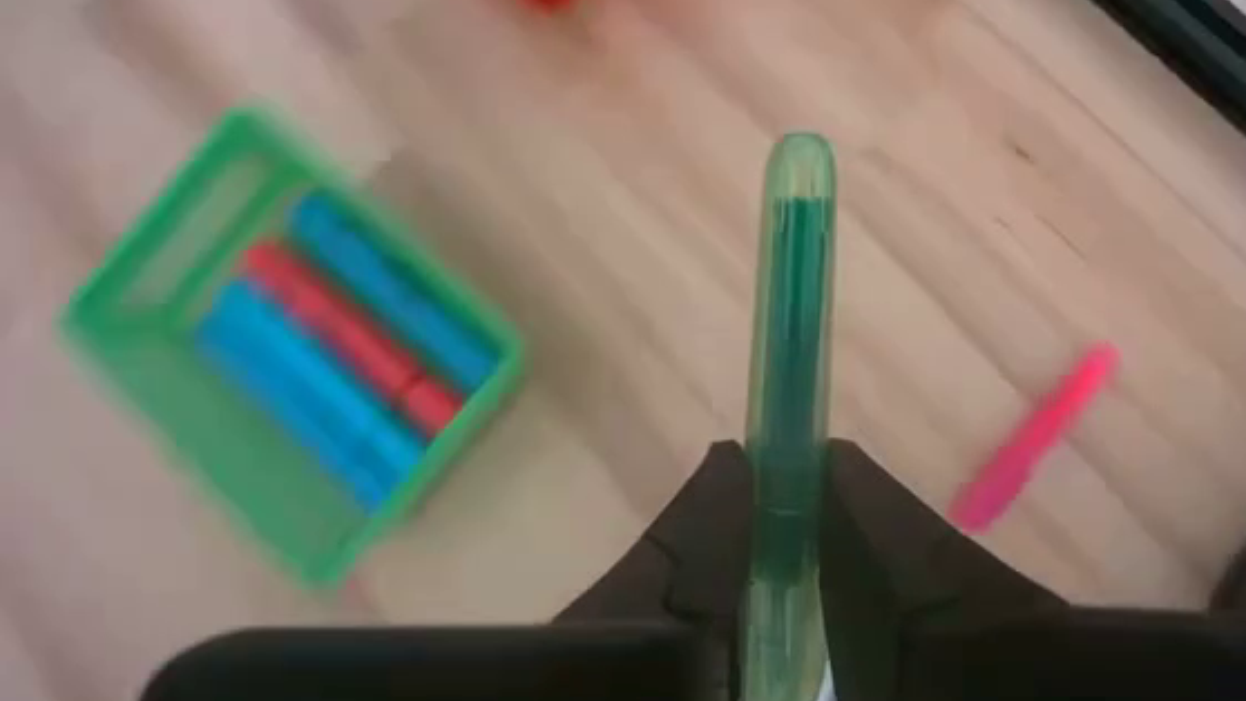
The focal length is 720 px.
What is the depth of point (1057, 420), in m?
0.269
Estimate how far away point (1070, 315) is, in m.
0.276
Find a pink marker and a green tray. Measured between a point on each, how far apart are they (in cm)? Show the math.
Pink marker: pixel (1037, 438), depth ≈ 26.8 cm
Green tray: pixel (132, 282), depth ≈ 27.7 cm
Difference across the image ≈ 35.0 cm
Depth difference = 27.7 − 26.8 = 0.9 cm
Distance = √(difference across the image² + depth difference²) = √(35.0² + 0.9²) = 35.0 cm
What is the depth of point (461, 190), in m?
0.314
